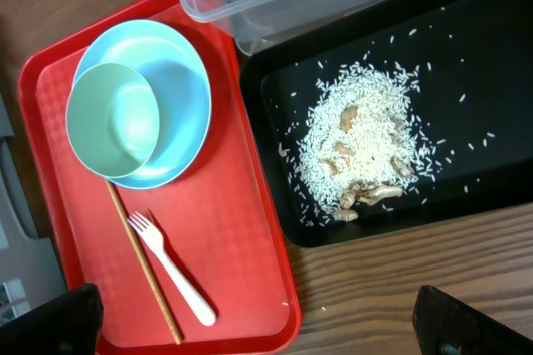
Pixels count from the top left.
From the fingertips, the distance to the white fork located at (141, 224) comes to 0.33 m.
The forward offset of the black tray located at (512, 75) from the gripper's fingertips along the tool axis is 0.21 m.
The Euclidean distance from the gripper fingertips to the chopstick is 0.36 m.
